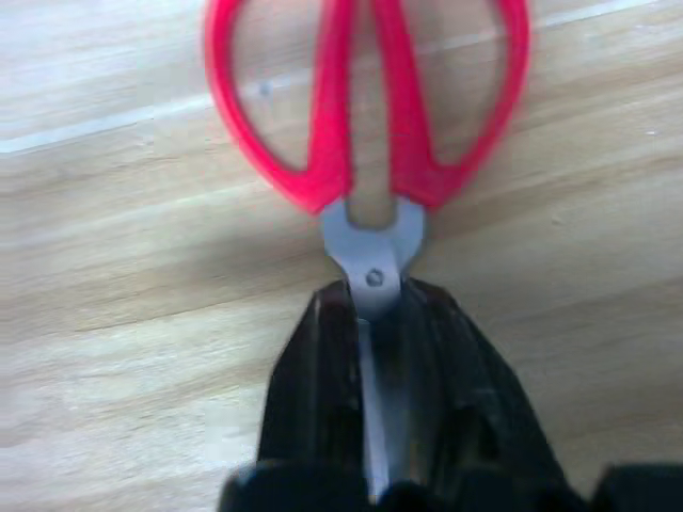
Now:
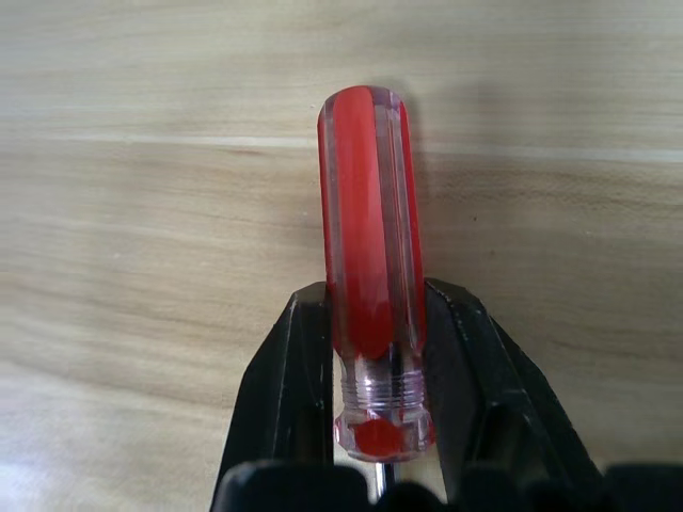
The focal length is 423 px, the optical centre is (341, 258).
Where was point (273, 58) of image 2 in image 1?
out of view
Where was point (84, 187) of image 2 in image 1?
out of view
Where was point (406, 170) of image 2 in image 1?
moved
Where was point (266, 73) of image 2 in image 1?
out of view
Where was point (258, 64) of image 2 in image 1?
out of view
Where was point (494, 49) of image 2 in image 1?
out of view
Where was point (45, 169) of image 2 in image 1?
out of view
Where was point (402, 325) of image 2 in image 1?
moved
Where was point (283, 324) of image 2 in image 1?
on the gripper
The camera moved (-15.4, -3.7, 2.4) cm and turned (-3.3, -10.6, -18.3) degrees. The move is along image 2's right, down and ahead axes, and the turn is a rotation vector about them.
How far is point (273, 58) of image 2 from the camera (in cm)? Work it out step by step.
Match in image 1: out of view, so can't triangulate
Depth by eye ≈ 14.4 cm
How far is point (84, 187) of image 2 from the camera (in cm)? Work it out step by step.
Match in image 1: out of view, so can't triangulate
Depth by eye ≈ 15.1 cm
